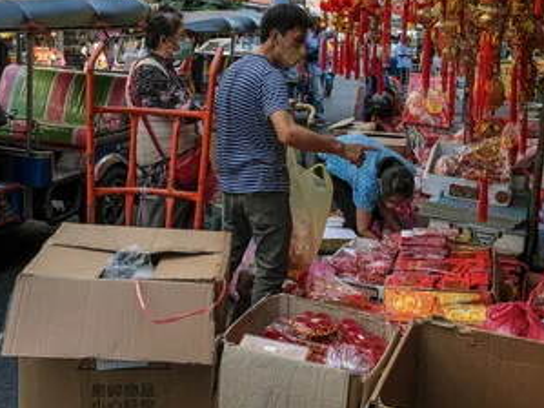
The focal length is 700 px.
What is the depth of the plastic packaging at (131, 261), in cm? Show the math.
Endpoints: (104, 267), (155, 268)
Real size ≈ 18.0 cm
Size in the image = sqrt((155 - 104)^2 + (268 - 267)^2) = 51 px
Distance from the camera = focal length * real size / size in the image = 700 * 18.0 / 51 = 247.1 cm
